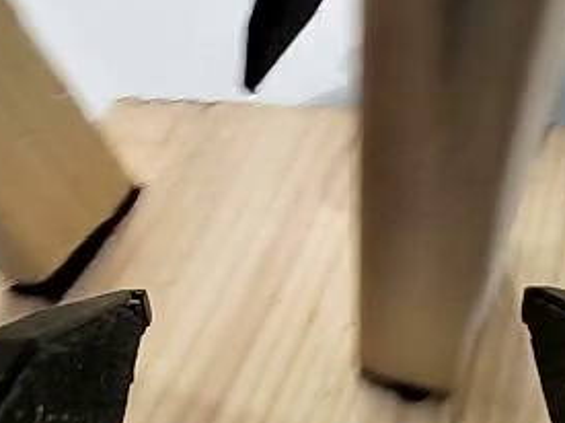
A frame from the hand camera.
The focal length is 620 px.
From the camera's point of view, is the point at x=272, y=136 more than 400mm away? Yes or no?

no

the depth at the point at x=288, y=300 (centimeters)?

roughly 16.2cm

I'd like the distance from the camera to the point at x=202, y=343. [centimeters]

roughly 16.1cm

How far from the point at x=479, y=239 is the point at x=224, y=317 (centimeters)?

roughly 8.1cm

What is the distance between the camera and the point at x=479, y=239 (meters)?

roughly 0.105m

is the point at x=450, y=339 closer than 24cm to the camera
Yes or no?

yes

